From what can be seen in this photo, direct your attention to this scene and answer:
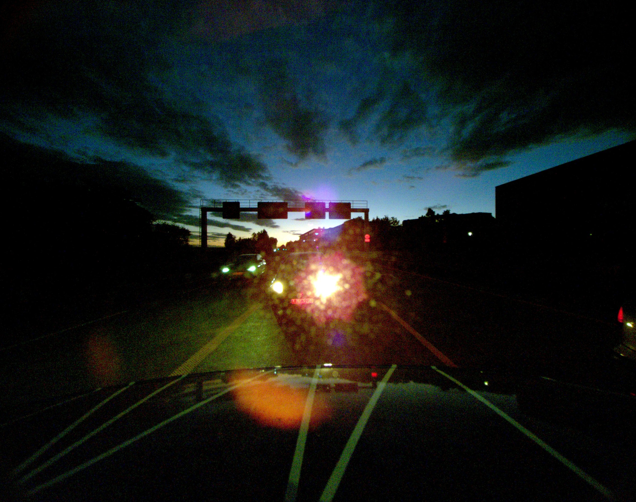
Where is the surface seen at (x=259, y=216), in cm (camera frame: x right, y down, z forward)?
(-794, -494, 2997)

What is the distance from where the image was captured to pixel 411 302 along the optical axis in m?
6.71

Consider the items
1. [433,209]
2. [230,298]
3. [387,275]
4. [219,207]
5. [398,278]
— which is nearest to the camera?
[230,298]

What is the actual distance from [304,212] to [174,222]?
15.6m

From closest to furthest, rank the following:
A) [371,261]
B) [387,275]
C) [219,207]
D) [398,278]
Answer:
1. [398,278]
2. [387,275]
3. [371,261]
4. [219,207]

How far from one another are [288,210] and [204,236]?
1139 cm

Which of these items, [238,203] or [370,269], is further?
[238,203]

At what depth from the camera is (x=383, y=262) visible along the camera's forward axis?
2144 centimetres

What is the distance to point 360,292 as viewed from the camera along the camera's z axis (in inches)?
331

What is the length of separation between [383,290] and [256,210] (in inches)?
945

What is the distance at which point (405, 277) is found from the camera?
11.8 meters

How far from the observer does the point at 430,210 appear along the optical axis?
62244 millimetres

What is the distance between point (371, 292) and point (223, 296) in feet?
18.5

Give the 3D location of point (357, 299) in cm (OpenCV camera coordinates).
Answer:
(125, 150, 722)

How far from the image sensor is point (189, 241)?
29331 millimetres

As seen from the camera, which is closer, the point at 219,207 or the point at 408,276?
the point at 408,276

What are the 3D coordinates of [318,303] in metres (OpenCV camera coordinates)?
(-0.03, 1.09, 4.89)

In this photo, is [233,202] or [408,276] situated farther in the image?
[233,202]

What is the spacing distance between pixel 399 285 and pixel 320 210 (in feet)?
70.2

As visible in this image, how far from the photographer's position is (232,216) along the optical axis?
98.0ft

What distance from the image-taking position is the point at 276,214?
30.1m

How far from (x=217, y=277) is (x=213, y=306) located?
9433mm

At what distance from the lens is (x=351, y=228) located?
255ft
